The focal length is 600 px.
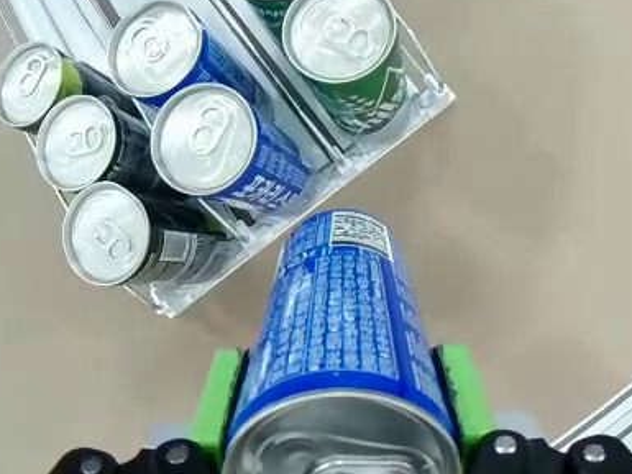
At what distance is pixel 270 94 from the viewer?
1.317 feet

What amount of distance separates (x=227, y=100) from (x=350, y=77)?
0.057 meters

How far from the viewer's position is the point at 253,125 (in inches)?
10.12

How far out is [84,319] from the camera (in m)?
0.427

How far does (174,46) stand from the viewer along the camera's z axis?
0.881ft

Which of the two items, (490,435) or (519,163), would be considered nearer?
(490,435)

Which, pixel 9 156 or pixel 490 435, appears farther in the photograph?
pixel 9 156

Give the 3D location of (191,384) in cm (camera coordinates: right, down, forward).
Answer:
(-8.9, 10.6, 40.7)

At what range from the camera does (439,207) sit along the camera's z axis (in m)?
0.380

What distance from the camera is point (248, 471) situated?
12.1 cm

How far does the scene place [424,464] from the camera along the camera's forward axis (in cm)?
11.8

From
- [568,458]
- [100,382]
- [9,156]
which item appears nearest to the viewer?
[568,458]

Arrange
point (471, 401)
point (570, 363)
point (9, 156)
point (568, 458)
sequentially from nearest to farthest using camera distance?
point (568, 458)
point (471, 401)
point (570, 363)
point (9, 156)

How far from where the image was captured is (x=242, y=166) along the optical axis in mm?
260

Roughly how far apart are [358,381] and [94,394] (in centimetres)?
36.5

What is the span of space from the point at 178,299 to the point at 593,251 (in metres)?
0.281

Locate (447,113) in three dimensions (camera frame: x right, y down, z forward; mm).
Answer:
(87, -81, 381)

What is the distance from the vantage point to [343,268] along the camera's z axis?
0.572ft

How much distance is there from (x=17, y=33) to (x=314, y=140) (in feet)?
0.972

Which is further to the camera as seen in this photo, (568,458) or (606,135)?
(606,135)

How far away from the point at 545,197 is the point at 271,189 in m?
0.182

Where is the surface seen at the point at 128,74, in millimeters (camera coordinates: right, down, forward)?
(-92, -78, 272)

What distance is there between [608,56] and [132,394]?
0.419 meters
